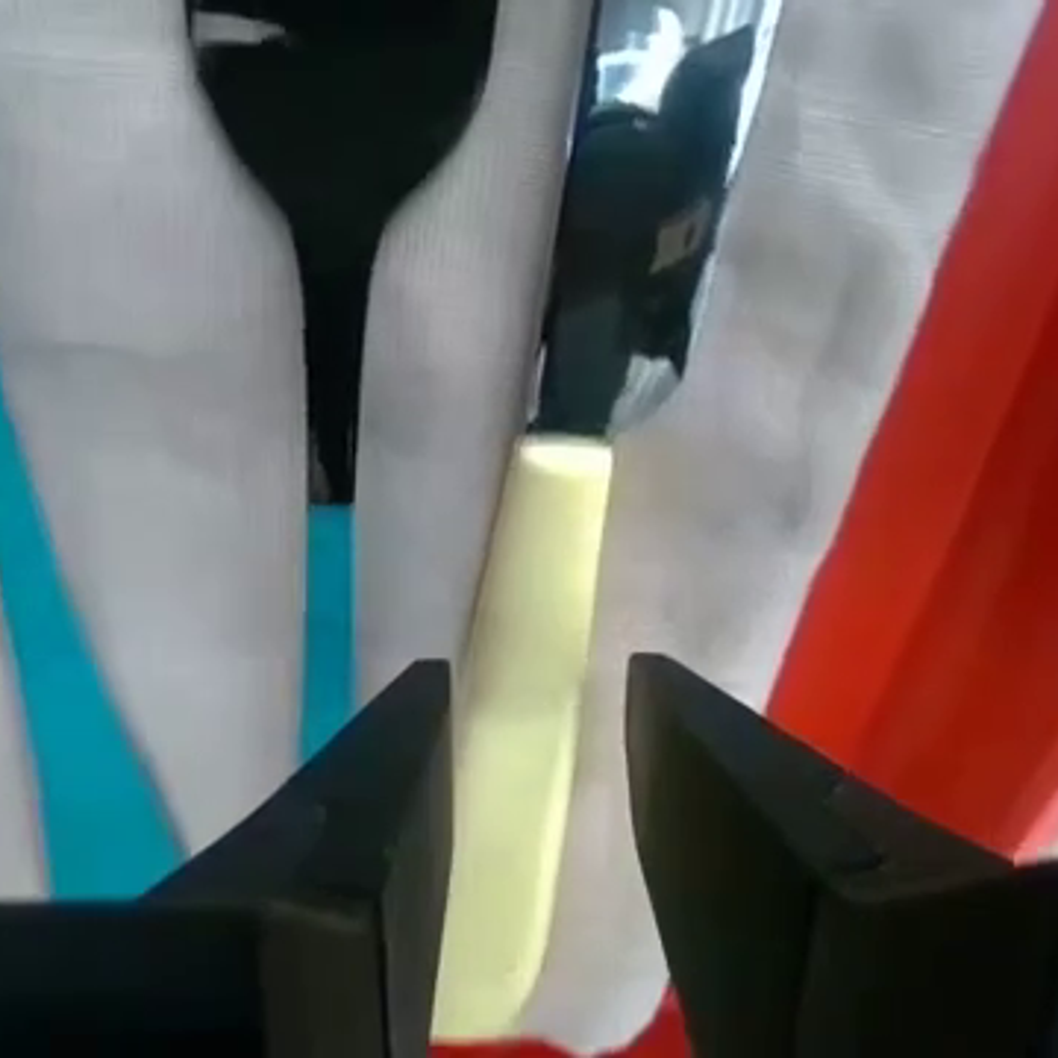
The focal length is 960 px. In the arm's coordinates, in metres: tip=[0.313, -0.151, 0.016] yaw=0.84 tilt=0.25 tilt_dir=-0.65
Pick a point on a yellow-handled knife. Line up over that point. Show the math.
Yellow-handled knife: pixel (548, 559)
Spot straight below the gripper: (534, 697)
Offset right in the picture ≈ 0.000 m
Offset up in the picture ≈ 0.016 m
Picture right, in the arm's axes = (cos(yaw), sin(yaw)) = (cos(0.84), sin(0.84)) = (0.667, 0.745)
Picture up, in the arm's axes = (-sin(yaw), cos(yaw)) = (-0.745, 0.667)
Move = offset right · picture right + offset up · picture up = 0.000 · (0.667, 0.745) + 0.016 · (-0.745, 0.667) = (-0.012, 0.011) m
New position = tip + move = (0.313, -0.151) + (-0.012, 0.011) = (0.301, -0.140) m
Distance to move = √((-0.012)² + 0.011²) = 0.016 m
Lined up before moving (within 0.02 m)? 0.016 < 0.02, so yes
